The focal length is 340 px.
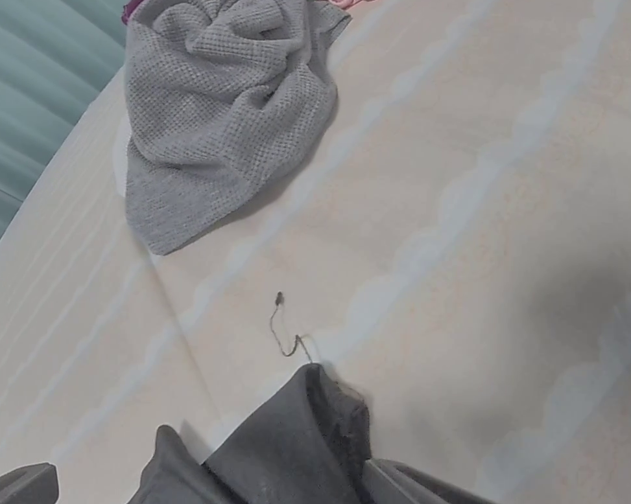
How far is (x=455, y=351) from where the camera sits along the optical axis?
118 millimetres

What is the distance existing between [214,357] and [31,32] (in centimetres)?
142.7

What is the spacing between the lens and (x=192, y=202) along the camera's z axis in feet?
0.65

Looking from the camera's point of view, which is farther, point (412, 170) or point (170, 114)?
point (170, 114)

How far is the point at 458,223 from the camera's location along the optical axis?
140 millimetres

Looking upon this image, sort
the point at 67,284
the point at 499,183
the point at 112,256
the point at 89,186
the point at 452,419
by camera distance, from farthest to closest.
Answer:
the point at 89,186 > the point at 67,284 > the point at 112,256 > the point at 499,183 > the point at 452,419

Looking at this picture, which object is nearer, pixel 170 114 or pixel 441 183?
pixel 441 183

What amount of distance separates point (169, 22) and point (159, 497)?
0.27m

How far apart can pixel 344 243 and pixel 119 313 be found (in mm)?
179

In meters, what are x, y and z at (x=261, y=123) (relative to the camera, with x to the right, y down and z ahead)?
(-0.025, -0.068, 0.174)

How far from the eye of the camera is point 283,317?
6.13 inches

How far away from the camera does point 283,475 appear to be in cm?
10.5

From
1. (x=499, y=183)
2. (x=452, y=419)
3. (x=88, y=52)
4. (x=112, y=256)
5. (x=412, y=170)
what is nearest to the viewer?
(x=452, y=419)

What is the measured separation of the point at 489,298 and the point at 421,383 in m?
0.04

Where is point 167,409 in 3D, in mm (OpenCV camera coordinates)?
(-77, 87, 158)

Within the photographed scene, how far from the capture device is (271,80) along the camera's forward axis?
195 millimetres

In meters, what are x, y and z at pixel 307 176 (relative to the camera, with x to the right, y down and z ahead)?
(-0.004, -0.043, 0.194)

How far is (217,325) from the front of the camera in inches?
6.77

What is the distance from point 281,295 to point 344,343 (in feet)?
0.14

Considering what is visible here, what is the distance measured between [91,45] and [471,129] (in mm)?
1399

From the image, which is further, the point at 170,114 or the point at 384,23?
the point at 384,23

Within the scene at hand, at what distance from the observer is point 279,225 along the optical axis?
186 mm

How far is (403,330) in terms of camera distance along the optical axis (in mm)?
129
